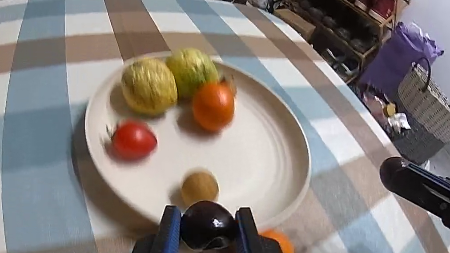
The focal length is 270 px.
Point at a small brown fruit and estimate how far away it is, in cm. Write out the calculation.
Pixel: (199, 187)
Edges: (179, 190), (217, 184)
Size in pixels = sqrt((217 - 179)**2 + (190 - 184)**2) = 38 px
Real size ~ 3.0 cm
Depth = focal length * real size / size in pixels = 270 * 3.0 / 38 = 21.3 cm
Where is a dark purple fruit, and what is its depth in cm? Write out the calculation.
Pixel: (208, 230)
Edges: (208, 200), (208, 250)
Size in pixels = 250 - 200 = 50 px
Real size ~ 2.4 cm
Depth = focal length * real size / size in pixels = 270 * 2.4 / 50 = 13.0 cm
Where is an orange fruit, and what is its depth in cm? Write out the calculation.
Pixel: (213, 105)
Edges: (211, 133), (214, 81)
Size in pixels = sqrt((214 - 211)**2 + (133 - 81)**2) = 52 px
Real size ~ 5.0 cm
Depth = focal length * real size / size in pixels = 270 * 5.0 / 52 = 26.0 cm
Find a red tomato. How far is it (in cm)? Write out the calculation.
Pixel: (133, 139)
Edges: (110, 141), (157, 141)
Size in pixels = 157 - 110 = 47 px
Real size ~ 3.9 cm
Depth = focal length * real size / size in pixels = 270 * 3.9 / 47 = 22.4 cm
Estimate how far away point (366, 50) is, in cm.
139.6
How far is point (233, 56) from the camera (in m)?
0.400
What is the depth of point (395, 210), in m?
0.296
